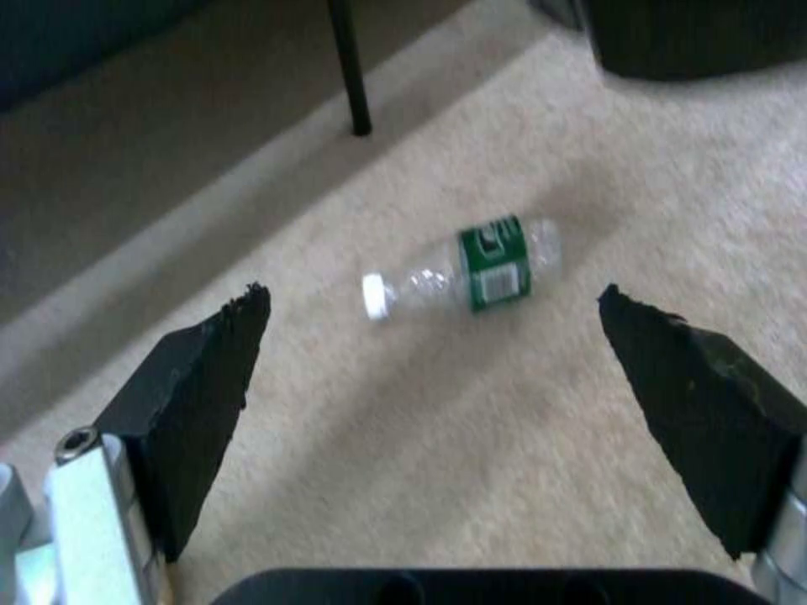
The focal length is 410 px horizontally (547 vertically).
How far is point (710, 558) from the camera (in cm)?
27.5
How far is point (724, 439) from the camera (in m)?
0.079
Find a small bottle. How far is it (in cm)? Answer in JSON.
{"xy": [494, 263], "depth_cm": 35.7}
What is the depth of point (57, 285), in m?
0.511
